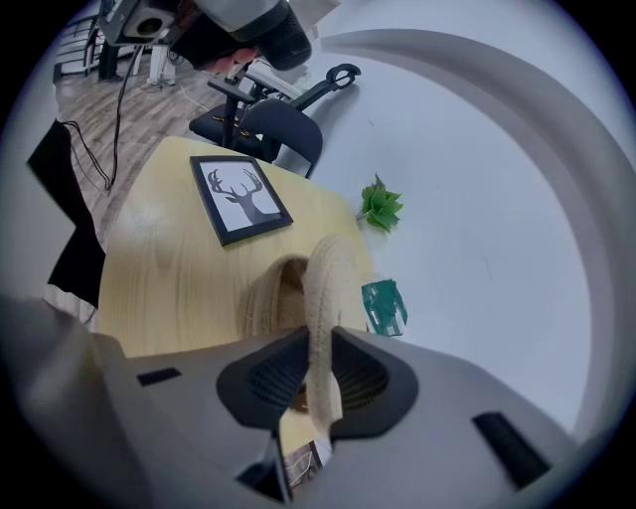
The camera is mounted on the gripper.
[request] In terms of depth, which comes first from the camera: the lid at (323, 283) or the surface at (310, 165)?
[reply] lid at (323, 283)
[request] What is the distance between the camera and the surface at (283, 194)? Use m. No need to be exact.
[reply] 0.36
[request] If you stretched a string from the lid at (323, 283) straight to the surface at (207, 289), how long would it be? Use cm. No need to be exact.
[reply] 18
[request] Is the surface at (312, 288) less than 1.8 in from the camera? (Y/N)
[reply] N
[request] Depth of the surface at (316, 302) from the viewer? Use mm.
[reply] 109
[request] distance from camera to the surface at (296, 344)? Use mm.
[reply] 87
